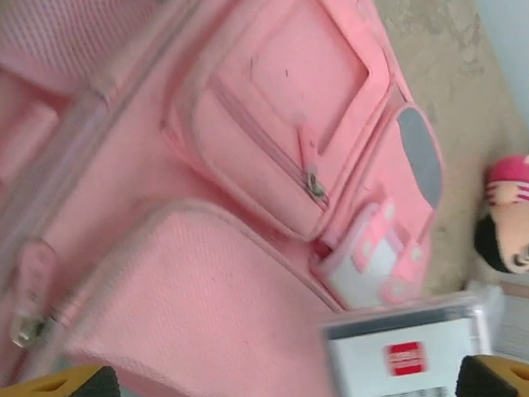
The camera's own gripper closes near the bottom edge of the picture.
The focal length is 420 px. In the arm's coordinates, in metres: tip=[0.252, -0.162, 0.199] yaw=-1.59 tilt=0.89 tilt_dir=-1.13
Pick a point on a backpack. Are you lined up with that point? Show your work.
Backpack: at (190, 209)
Spot straight below the gripper: (97, 299)
Error right in the picture ≈ 0.040 m
Error up in the picture ≈ 0.034 m
Picture right, in the arm's axes = (cos(yaw), sin(yaw)) = (cos(-1.59), sin(-1.59)) = (-0.019, -1.000)
Picture up, in the arm's axes = (-sin(yaw), cos(yaw)) = (1.000, -0.019)
Move = error right × picture right + error up × picture up = 0.040 × (-0.019, -1.000) + 0.034 × (1.000, -0.019) = (0.033, -0.041) m
Target = tip + move = (0.252, -0.162) + (0.033, -0.041) = (0.285, -0.203) m
Distance to move = √(0.033² + (-0.041)²) = 0.053 m
Lined up (within 0.02 m)? 0.053 ≥ 0.02, so no
